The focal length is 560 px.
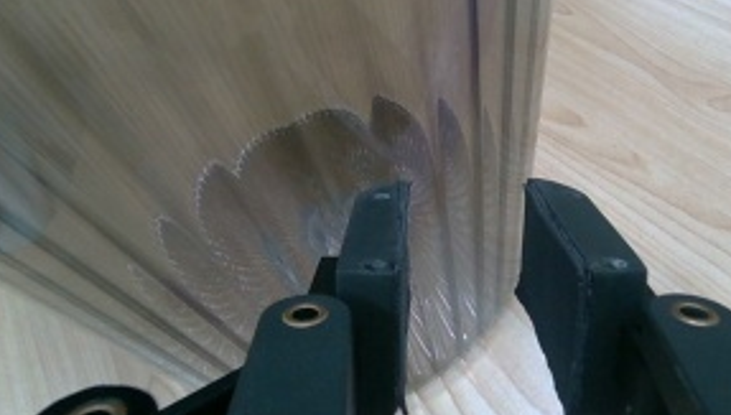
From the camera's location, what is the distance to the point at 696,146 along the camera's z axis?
0.783 feet

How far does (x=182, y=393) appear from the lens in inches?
9.00

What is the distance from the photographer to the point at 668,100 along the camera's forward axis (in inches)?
10.15

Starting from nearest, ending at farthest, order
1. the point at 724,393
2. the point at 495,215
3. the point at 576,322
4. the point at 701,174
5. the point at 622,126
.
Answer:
the point at 724,393
the point at 576,322
the point at 495,215
the point at 701,174
the point at 622,126

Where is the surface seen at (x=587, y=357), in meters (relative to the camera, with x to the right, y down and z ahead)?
(0.031, 0.021, 0.076)

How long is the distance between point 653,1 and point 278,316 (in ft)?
1.06

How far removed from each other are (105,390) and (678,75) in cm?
29.1

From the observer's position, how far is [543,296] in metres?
0.09

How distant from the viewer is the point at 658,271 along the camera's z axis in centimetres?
20.9

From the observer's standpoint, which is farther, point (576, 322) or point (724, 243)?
point (724, 243)

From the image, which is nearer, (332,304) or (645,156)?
(332,304)

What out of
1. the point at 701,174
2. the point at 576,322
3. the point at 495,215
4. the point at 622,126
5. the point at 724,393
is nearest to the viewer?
the point at 724,393

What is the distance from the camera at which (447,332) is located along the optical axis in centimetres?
20.0

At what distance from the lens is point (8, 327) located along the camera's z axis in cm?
26.9

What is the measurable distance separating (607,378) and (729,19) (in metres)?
0.29

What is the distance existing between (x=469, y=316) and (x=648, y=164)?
11.3 centimetres

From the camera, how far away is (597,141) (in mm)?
253

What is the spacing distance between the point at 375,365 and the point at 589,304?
3.1 cm

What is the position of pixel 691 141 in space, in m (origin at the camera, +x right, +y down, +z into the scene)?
(0.151, -0.031, 0.241)

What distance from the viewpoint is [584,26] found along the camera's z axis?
30.5 cm

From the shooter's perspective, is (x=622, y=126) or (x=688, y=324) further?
(x=622, y=126)

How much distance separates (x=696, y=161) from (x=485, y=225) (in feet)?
0.39

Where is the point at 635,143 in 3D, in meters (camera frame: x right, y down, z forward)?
(0.127, -0.030, 0.248)
